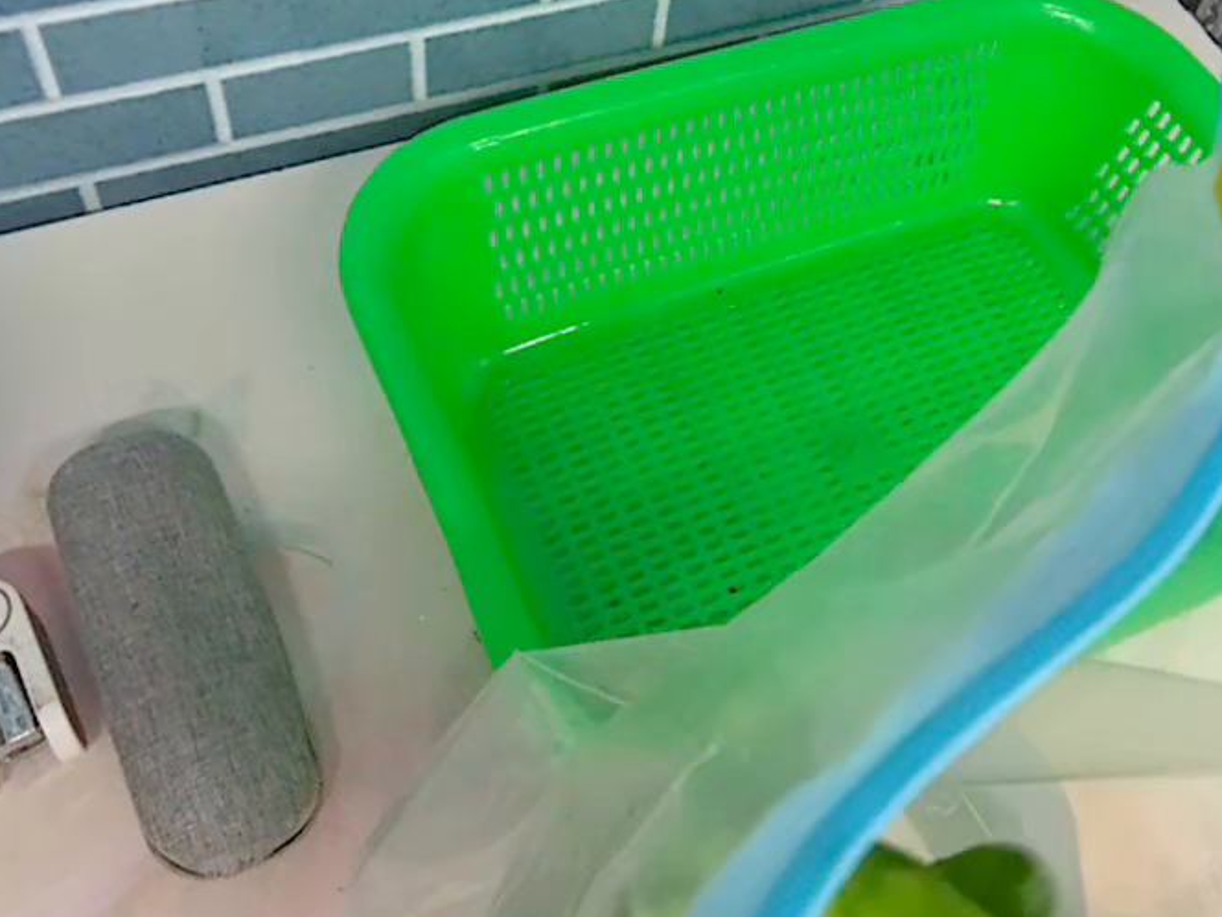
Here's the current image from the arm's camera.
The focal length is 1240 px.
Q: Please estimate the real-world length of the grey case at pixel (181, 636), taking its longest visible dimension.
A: around 159 millimetres
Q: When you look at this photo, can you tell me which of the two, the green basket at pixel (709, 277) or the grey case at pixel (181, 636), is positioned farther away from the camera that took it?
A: The green basket.
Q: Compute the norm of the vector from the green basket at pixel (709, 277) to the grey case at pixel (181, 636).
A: Close to 264 millimetres.
